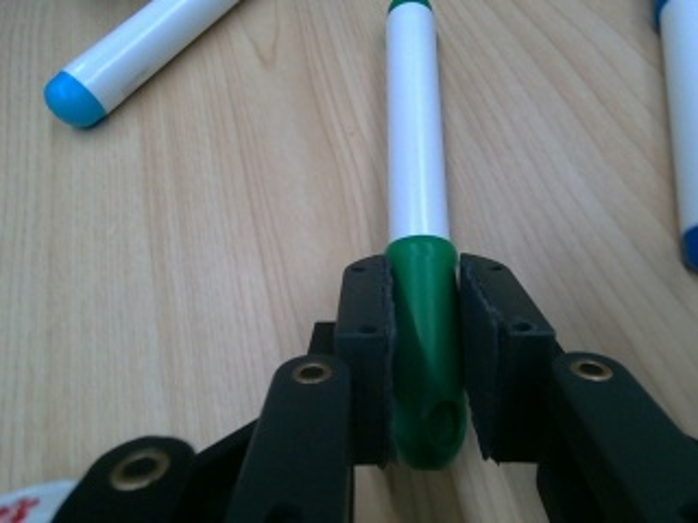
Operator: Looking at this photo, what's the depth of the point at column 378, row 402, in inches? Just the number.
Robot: 2.8
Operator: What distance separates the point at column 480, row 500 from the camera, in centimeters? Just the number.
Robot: 9.4
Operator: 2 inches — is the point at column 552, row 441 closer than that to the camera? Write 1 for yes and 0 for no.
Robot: 0
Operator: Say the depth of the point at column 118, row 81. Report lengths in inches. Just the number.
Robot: 5.5
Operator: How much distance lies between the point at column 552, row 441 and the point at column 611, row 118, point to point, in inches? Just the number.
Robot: 4.2
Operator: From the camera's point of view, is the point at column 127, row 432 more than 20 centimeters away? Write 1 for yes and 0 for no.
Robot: 0
